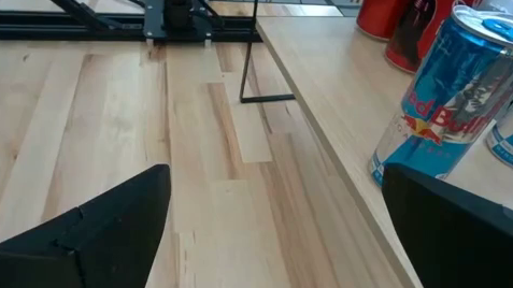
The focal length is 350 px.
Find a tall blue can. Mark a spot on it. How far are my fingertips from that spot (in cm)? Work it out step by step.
Where the fingertips would meet: pixel (281, 175), depth ≈ 10.9 cm
Tall blue can: pixel (449, 97), depth ≈ 20.5 cm
Ahead = object depth − fingertip depth = 20.5 − 10.9 = 9.6 cm
Right of the fingertips ≈ 10.9 cm
Down from the fingertips ≈ -2.9 cm
Distance = √(ahead² + right² + down²) = √(9.6² + 10.9² + (-2.9)²) = 14.8 cm
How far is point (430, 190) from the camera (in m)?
0.084
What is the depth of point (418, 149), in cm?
23.2
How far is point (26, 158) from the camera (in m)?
0.422
